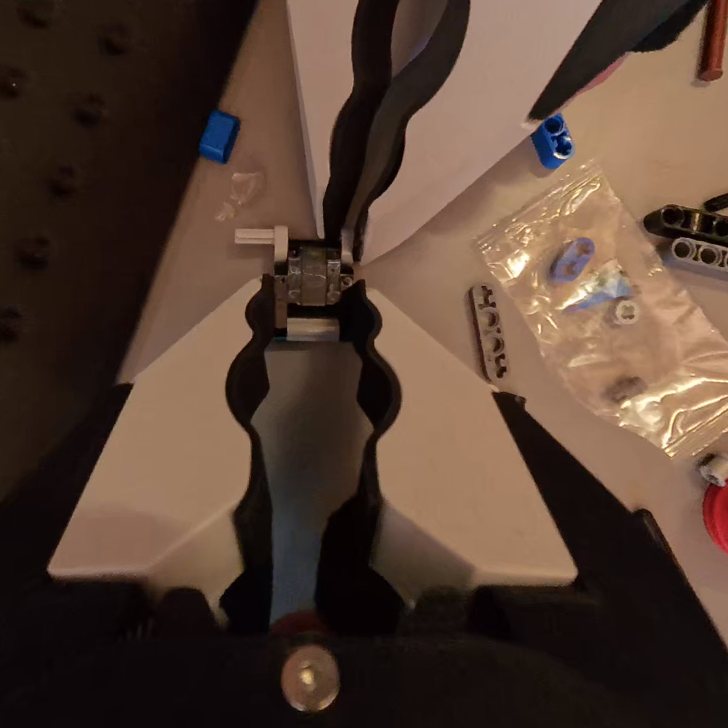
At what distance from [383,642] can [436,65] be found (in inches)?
4.86

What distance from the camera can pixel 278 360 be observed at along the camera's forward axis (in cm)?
15.5

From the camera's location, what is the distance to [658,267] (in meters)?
0.163

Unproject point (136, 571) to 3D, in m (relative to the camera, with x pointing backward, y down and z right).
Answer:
(-0.062, 0.026, -0.029)

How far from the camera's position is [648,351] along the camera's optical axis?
0.164 meters

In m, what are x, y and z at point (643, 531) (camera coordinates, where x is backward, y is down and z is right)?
(-0.074, 0.022, 0.038)

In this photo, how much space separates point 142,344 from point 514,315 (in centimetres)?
11.8

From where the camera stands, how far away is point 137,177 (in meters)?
0.135

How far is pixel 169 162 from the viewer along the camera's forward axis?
0.140m

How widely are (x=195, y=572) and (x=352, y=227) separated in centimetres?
11.3

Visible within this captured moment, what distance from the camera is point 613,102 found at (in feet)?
0.542

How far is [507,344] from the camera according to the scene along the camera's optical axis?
16.1cm

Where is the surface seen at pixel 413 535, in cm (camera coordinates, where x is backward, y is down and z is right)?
(-7.1, 2.3, 0.6)

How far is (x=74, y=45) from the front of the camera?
0.128 meters

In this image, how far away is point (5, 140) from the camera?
12.6 centimetres

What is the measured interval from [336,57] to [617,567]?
0.111 meters
